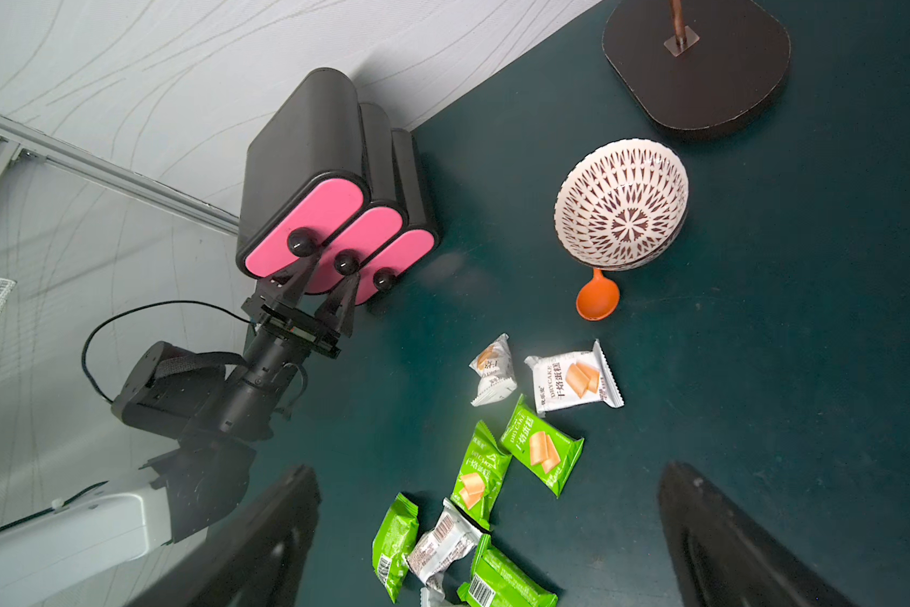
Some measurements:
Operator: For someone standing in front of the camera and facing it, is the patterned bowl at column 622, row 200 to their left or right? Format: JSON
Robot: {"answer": "left"}
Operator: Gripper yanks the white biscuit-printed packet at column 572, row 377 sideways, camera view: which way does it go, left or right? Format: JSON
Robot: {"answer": "left"}
